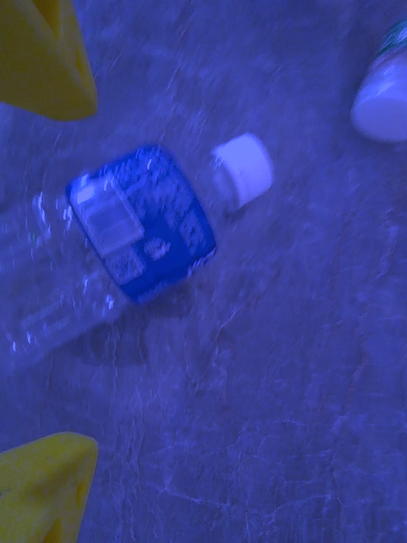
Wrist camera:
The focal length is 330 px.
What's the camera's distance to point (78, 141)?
Estimated at 19.1 cm.
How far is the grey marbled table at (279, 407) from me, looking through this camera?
19.6 cm or so.
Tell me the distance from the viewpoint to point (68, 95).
About 8.1 cm from the camera.
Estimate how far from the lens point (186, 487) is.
About 18.8 cm from the camera.
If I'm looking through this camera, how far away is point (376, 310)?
20.5 cm or so.
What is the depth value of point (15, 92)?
Looks like 8.0 cm.
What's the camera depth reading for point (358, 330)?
Depth: 20.3 cm.
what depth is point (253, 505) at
Its depth is about 19.1 cm.
